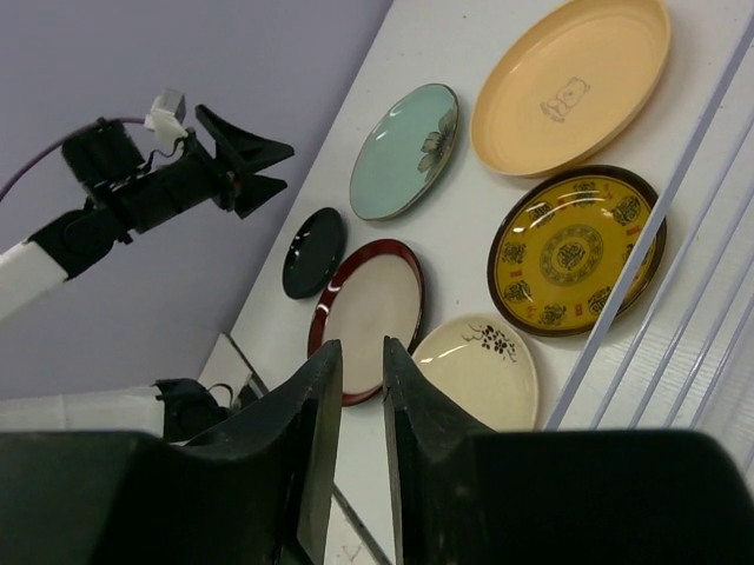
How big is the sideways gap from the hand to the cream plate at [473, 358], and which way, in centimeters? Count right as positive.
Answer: 9.1
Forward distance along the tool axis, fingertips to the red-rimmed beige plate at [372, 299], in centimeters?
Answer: 27.5
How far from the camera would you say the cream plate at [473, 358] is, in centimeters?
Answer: 42.6
